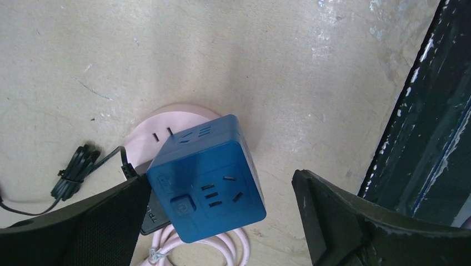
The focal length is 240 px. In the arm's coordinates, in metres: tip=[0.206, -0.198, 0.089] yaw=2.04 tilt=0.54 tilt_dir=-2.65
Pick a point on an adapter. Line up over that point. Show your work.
Adapter: pixel (201, 172)
Where the gripper would land: (226, 174)
Error right in the picture ≈ -0.014 m
Error up in the picture ≈ 0.006 m
Picture right, in the arm's axes = (cos(yaw), sin(yaw)) = (cos(2.04), sin(2.04)) = (-0.452, 0.892)
Picture up, in the arm's axes = (-sin(yaw), cos(yaw)) = (-0.892, -0.452)
Move = error right · picture right + error up · picture up = -0.014 · (-0.452, 0.892) + 0.006 · (-0.892, -0.452) = (0.001, -0.015) m
Target = tip + move = (0.206, -0.198) + (0.001, -0.015) = (0.207, -0.213) m
Length of the move = √(0.001² + (-0.015)²) = 0.015 m
Lined up before moving (within 0.02 m)? 0.015 < 0.02, so yes
